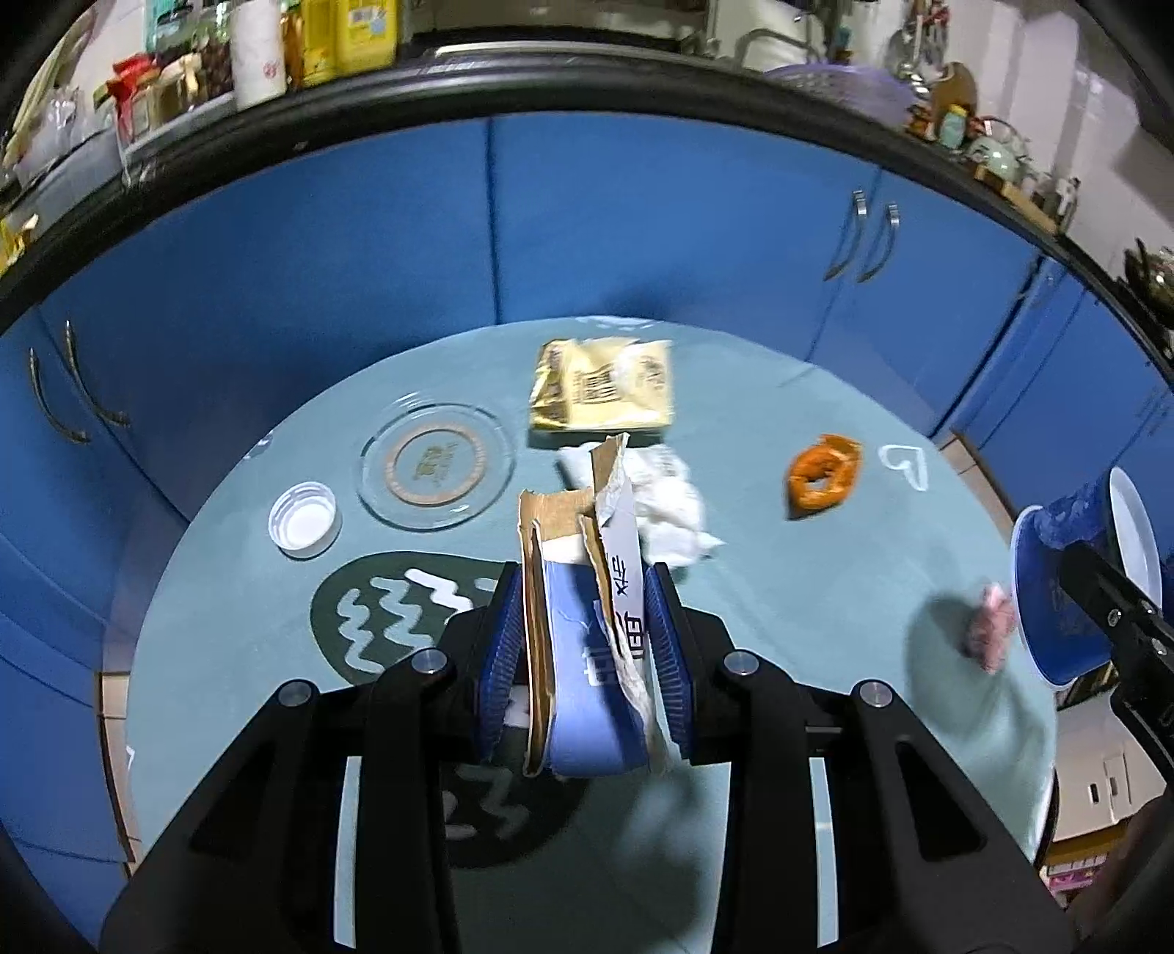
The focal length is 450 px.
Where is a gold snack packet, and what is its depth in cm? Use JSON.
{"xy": [596, 382], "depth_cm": 23.7}
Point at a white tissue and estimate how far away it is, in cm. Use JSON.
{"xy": [670, 508], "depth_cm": 19.1}
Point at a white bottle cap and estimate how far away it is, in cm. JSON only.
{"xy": [303, 518], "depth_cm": 19.8}
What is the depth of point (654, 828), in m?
0.131
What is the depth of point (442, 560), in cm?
19.8
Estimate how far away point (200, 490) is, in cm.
31.8
